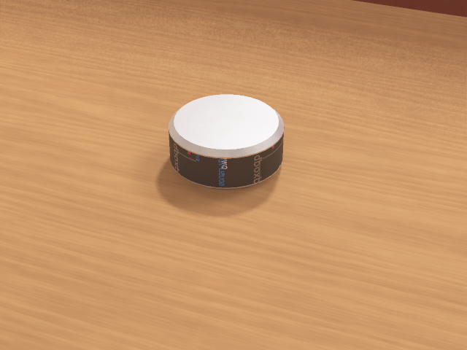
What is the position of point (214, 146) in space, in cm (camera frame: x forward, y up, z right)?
(57.5, 2.0, -1.3)

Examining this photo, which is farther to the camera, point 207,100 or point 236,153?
point 207,100

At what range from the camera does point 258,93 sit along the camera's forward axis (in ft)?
2.319

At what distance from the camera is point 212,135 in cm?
58.7

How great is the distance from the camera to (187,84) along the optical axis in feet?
2.360

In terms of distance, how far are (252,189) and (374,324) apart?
15.0 centimetres

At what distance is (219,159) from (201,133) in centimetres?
2.9

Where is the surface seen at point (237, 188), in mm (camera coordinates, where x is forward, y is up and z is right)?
(590, -10, 3)

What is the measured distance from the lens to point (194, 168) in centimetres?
58.5

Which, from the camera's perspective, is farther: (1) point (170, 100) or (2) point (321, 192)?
(1) point (170, 100)

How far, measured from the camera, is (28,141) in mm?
645

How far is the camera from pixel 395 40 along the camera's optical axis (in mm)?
791

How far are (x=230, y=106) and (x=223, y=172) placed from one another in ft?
0.211

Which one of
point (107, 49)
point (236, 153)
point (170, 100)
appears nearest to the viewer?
point (236, 153)

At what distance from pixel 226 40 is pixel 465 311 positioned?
1.288 feet

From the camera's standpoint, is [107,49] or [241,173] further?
[107,49]

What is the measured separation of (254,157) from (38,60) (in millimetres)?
280

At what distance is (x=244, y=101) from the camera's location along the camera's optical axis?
62.6cm

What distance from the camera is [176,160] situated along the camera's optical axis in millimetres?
597

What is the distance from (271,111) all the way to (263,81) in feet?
0.378

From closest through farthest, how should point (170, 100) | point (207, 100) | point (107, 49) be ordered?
1. point (207, 100)
2. point (170, 100)
3. point (107, 49)

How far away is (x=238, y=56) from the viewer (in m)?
0.763

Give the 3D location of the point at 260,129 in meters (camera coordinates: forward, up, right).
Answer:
(0.594, 0.033, 0.020)
